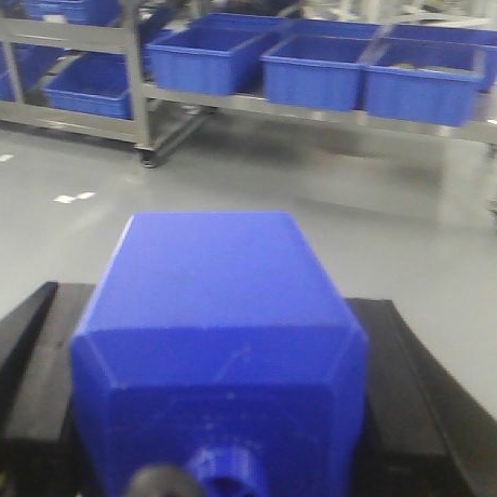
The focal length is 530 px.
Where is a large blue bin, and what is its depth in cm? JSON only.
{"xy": [220, 350], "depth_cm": 7.8}
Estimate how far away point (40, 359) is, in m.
0.093
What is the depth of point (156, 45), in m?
2.057
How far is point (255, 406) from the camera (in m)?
0.075
